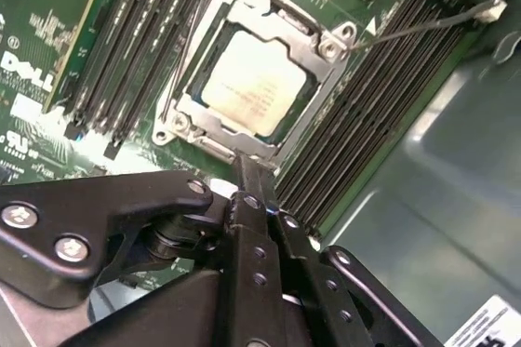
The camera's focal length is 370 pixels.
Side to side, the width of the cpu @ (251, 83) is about 43 mm.
